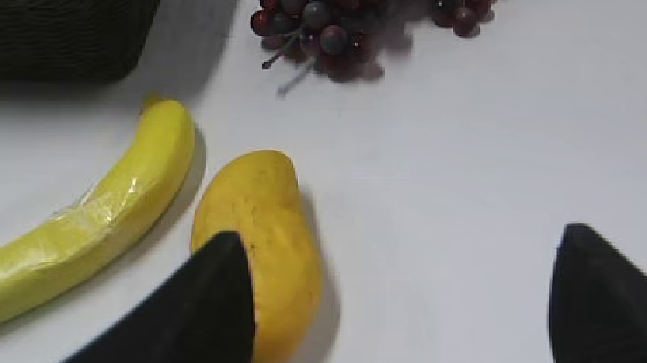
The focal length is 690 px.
(1) How far left or right of the fingertips is the banana at (77, 223)?
Solution: Left 6.1 in.
(2) lateral delta fingertips to the mango at (264, 247)
Solution: Left 2.4 in.
(3) How far forward until the jaws are level with the banana at (77, 223)?
Solution: 7.6 in.
(4) How far must the end effector move forward until its tips are level with the mango at (264, 247)?
Solution: 6.4 in.
